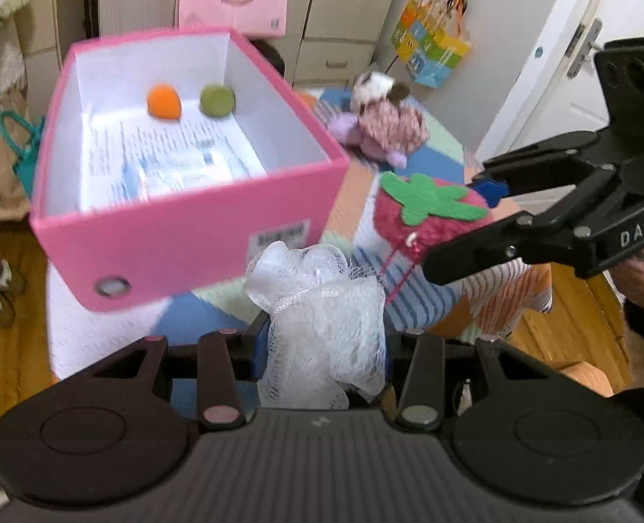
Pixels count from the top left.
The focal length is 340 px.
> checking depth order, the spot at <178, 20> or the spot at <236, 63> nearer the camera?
spot at <236, 63>
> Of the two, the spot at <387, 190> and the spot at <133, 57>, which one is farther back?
spot at <133, 57>
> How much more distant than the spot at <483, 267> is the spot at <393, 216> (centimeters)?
3
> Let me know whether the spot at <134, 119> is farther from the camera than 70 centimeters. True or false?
false
